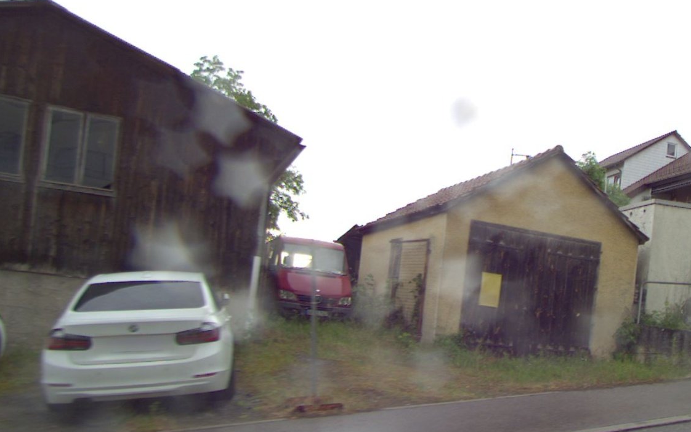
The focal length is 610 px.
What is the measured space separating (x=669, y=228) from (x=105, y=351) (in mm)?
11560

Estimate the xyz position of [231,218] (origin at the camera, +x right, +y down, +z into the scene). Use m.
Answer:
(-1.94, 0.07, 11.07)

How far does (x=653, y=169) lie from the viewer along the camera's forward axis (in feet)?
111

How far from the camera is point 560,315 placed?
11852 millimetres

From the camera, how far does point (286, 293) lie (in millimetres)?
14010

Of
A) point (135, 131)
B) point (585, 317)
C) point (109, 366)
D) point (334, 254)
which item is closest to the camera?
point (109, 366)

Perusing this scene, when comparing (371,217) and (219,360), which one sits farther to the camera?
(371,217)

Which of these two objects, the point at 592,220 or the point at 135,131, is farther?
the point at 592,220

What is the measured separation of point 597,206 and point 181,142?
8175 millimetres

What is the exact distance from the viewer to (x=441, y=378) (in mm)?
8339

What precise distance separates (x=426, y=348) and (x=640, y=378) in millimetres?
3981

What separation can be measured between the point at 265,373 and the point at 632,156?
33.5 m

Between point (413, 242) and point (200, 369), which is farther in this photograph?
point (413, 242)

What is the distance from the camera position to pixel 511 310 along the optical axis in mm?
11615

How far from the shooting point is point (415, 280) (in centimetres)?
1203

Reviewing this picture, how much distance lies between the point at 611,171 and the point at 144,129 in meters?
32.3

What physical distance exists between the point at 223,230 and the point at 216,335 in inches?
193

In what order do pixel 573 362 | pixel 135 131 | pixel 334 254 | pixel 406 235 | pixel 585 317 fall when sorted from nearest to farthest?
pixel 573 362
pixel 135 131
pixel 585 317
pixel 406 235
pixel 334 254

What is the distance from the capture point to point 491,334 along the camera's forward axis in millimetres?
11429

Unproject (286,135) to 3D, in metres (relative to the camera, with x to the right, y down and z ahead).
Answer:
(-1.02, -1.36, 11.40)

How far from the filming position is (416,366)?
944 centimetres

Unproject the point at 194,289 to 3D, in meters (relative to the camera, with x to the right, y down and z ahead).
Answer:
(-1.59, 0.78, 6.81)

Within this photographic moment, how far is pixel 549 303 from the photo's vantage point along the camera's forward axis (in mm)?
11864
